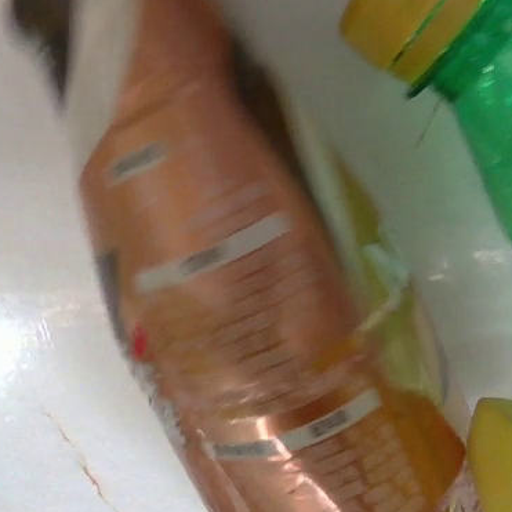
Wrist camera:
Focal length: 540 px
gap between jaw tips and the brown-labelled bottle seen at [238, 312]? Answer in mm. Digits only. 23
